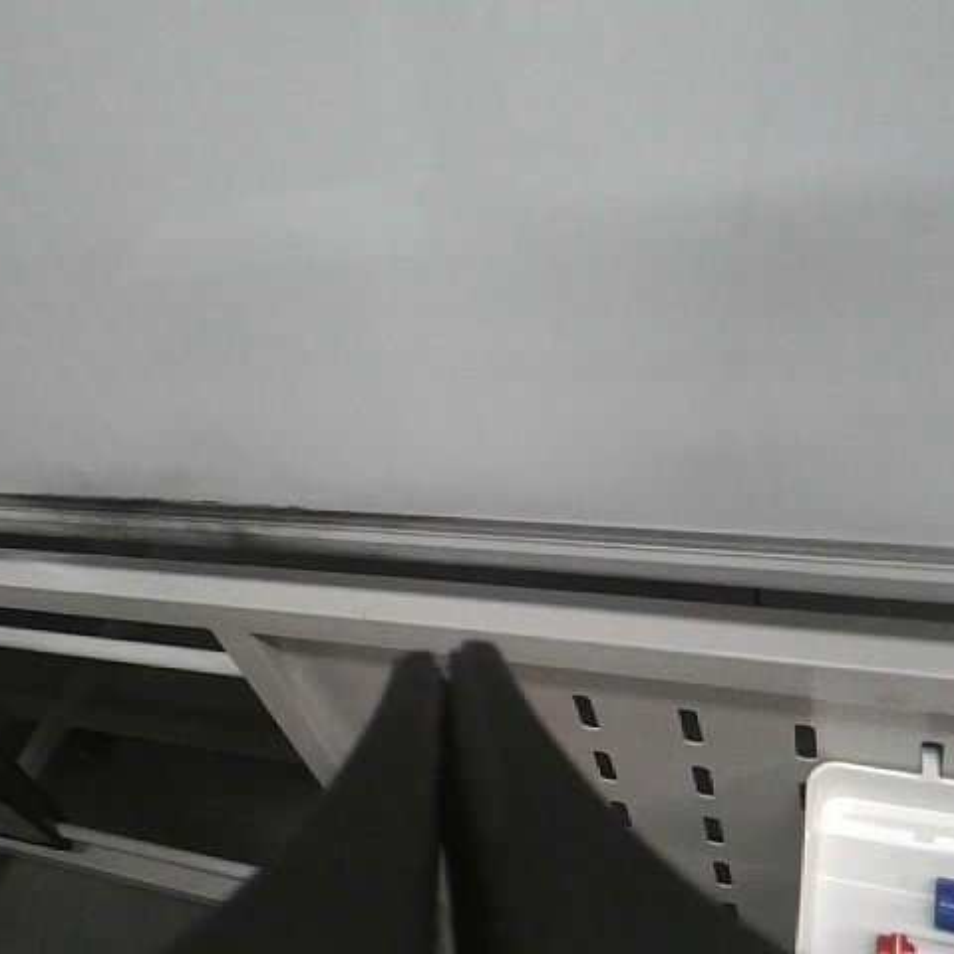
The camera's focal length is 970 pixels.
Q1. For the tool to point directly at the whiteboard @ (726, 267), does it move up or down in the camera picture?
[A] down [B] up
A1. [B]

Q2. What's the horizontal offset of the whiteboard from the tool tip in this view?
[A] 6.0 centimeters left [B] 6.0 centimeters right
A2. [B]

Q3. How far ahead of the fingertips is the whiteboard, measured along the gripper's pointing direction?
[A] 5.2 centimeters [B] 2.4 centimeters [C] 24.1 centimeters [D] 11.2 centimeters
A3. [D]

